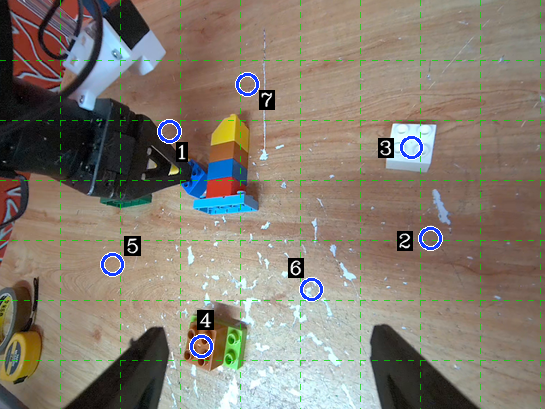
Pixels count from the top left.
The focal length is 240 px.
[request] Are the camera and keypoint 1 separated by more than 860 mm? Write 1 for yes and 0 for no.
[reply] 0
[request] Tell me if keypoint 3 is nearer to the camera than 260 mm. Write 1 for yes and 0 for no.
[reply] 1
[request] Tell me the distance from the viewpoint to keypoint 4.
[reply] 222 mm
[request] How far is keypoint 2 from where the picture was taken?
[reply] 197 mm
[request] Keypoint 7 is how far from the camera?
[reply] 317 mm
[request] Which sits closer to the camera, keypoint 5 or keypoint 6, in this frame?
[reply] Keypoint 6
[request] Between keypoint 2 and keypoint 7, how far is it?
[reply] 265 mm
